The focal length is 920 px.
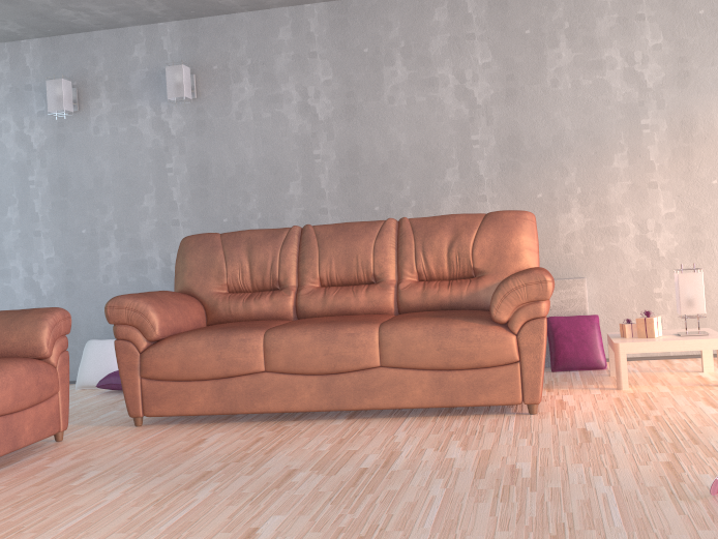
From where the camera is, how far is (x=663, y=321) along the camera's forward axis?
18.7 feet

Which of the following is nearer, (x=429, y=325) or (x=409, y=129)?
(x=429, y=325)

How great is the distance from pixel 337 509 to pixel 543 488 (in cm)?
65

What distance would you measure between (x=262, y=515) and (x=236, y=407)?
1622 millimetres

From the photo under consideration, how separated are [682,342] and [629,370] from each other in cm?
75

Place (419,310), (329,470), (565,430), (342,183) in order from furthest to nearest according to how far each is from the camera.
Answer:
(342,183), (419,310), (565,430), (329,470)

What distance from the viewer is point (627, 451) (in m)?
3.35

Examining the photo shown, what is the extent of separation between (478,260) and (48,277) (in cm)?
328

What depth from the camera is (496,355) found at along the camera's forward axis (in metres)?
4.16

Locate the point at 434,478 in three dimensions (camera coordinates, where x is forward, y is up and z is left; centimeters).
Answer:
(315, -71, -25)

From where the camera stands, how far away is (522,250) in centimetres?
486

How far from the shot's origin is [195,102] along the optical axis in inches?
246

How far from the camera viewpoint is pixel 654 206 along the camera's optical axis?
5696 millimetres

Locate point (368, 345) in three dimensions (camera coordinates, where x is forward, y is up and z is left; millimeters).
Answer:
(4282, -350, -45)

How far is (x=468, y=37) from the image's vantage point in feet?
19.3

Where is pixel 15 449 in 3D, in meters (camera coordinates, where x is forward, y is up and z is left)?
(3.87, -0.76, 1.45)

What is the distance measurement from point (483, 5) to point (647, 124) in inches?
50.4

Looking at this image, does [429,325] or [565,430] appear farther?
[429,325]

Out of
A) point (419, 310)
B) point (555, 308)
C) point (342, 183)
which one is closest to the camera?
point (419, 310)

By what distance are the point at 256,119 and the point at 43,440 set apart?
106 inches

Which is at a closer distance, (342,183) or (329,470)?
(329,470)

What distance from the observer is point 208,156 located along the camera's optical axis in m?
6.25

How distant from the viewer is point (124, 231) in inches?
251
